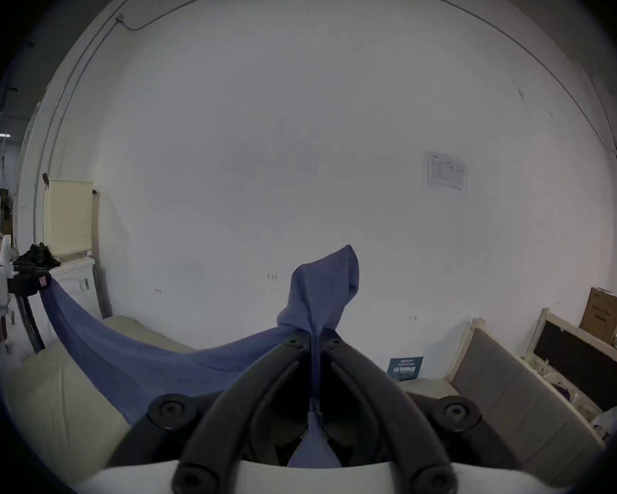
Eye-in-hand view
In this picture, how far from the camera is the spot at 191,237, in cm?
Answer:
Its depth is about 79.5 cm.
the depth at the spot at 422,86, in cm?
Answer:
62.5 cm or so.
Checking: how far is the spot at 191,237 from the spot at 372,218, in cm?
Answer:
That's roughly 77.3 cm.
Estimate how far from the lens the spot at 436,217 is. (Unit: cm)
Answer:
The camera is 70.5 cm from the spot at 436,217.
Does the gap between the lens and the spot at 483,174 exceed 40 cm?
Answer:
Yes.
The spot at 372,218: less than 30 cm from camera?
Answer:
No.
